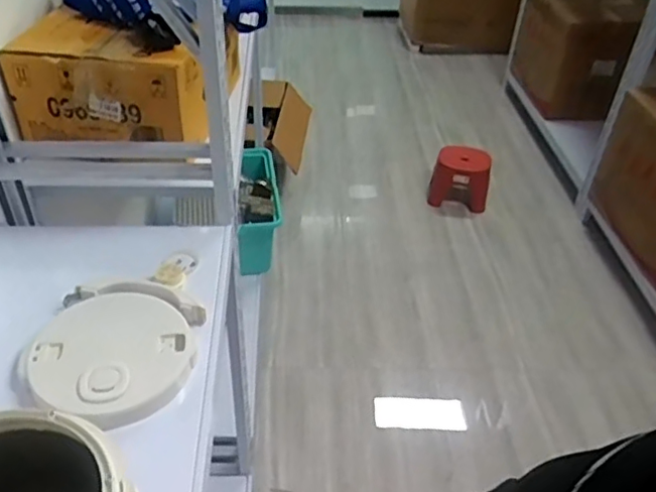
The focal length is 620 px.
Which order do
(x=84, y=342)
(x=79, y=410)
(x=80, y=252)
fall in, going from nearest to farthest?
(x=79, y=410) < (x=84, y=342) < (x=80, y=252)

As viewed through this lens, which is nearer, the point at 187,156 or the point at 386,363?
the point at 187,156

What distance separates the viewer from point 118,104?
3.692ft

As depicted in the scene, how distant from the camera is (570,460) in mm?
442

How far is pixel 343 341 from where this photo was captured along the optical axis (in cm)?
219.3

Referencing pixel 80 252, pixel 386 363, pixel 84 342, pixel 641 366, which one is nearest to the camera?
pixel 84 342

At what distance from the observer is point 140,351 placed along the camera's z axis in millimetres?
782

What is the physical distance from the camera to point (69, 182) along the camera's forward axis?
112.6 centimetres

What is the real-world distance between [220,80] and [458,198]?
1982 mm

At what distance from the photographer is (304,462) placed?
1.826 meters

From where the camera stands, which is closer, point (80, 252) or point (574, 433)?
point (80, 252)

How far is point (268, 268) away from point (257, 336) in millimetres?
258

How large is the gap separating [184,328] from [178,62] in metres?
0.511

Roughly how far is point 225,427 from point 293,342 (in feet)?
1.704

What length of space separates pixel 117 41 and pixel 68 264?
44.1cm

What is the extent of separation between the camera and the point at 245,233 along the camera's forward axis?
2.032 m

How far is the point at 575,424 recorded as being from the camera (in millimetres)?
2009

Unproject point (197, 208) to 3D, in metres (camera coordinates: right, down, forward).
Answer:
(-0.240, -0.069, 1.120)

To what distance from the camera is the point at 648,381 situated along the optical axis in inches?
75.74

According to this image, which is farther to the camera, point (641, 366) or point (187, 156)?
point (641, 366)

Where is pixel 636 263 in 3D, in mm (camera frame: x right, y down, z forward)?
(1031, 59, 2135)

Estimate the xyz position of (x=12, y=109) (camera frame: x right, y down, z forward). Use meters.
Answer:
(-0.606, -0.262, 1.160)

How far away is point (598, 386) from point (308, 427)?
912 mm
